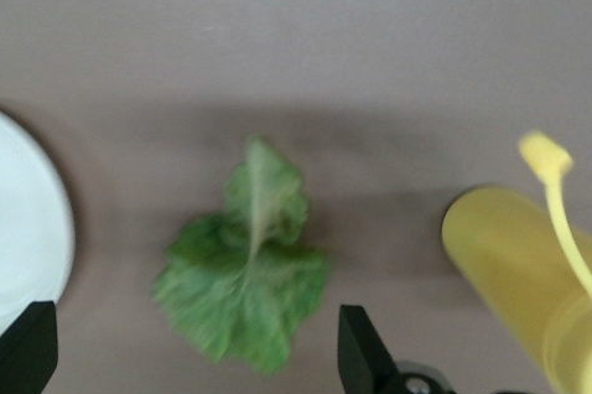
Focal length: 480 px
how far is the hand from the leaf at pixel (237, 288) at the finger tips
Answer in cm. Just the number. 17.3
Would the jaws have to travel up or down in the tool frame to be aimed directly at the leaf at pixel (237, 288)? down
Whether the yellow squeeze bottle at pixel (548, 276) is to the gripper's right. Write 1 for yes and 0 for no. 1
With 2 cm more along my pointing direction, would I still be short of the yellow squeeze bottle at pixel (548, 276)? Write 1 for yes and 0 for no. 1
